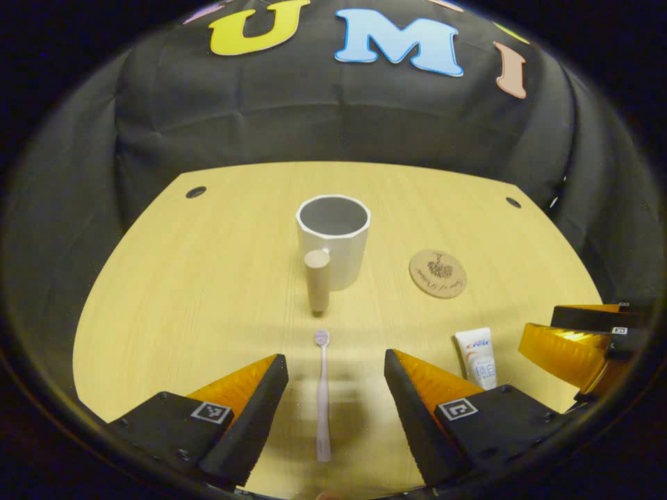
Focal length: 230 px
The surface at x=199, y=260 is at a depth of twelve inches.
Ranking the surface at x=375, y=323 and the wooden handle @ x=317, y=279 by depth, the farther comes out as the surface at x=375, y=323.
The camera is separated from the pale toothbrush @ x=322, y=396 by seven inches.
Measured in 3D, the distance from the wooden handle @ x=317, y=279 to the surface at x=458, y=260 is ten inches.
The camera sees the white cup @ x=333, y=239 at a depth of eight inches.
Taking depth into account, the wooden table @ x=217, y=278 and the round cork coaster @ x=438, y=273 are thirteen inches apart.
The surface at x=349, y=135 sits twenty-two inches from the camera.
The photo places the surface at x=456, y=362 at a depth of eight inches.
